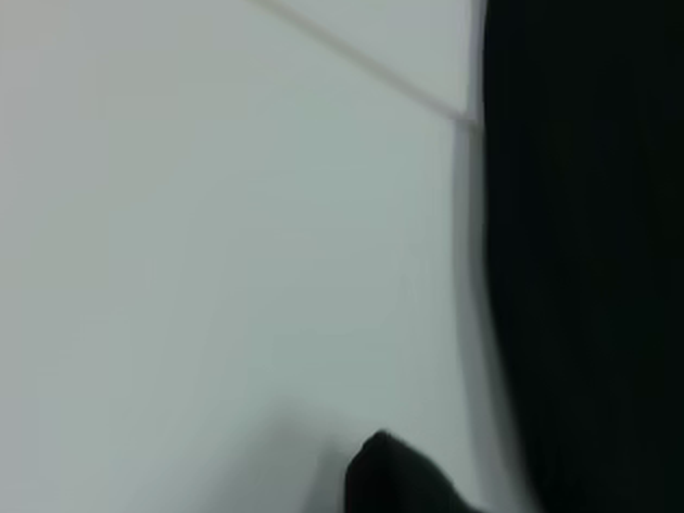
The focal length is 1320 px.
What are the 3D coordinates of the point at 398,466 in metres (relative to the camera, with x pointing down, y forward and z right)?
(0.041, 0.260, 0.011)

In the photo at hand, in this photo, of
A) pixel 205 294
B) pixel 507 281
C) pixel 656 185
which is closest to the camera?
pixel 205 294

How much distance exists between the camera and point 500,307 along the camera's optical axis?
33.3cm

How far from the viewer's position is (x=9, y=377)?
9.26 inches

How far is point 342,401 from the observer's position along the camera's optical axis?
28.4 cm

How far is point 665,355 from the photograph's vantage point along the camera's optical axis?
1.162ft

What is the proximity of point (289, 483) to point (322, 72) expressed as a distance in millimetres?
119

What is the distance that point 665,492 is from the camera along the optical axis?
322 millimetres

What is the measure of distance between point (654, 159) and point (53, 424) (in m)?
0.225

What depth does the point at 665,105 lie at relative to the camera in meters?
0.418

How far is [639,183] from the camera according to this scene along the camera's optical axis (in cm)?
39.0

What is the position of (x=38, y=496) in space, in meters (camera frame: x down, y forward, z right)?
(0.042, 0.226, -0.053)

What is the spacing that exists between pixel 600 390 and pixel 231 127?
0.365ft

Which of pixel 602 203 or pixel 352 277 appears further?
pixel 602 203

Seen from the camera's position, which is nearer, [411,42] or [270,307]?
[270,307]

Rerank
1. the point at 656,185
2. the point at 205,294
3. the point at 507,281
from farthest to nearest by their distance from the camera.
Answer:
the point at 656,185 → the point at 507,281 → the point at 205,294

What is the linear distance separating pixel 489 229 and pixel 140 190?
0.345 ft

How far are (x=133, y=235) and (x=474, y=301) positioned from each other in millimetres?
96

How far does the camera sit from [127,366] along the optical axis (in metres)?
0.253

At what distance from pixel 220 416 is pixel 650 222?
0.554ft

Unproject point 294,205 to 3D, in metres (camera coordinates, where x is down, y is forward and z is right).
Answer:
(-0.012, 0.307, -0.011)

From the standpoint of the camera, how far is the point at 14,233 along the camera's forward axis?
0.252 m

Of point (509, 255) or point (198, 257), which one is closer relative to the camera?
point (198, 257)
